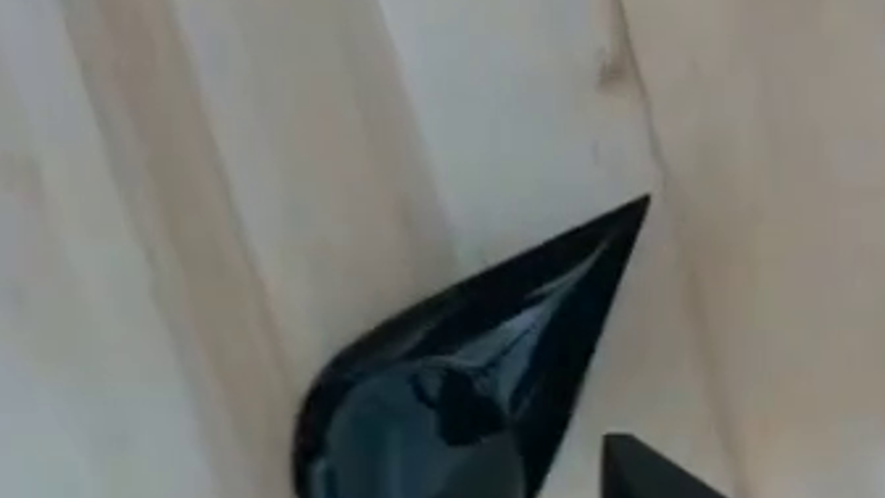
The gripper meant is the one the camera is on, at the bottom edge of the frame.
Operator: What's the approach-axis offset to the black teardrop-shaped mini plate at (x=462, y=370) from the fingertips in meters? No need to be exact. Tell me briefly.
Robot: 0.05 m forward.
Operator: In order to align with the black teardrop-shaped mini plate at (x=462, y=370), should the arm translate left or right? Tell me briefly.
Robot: Left, I think.
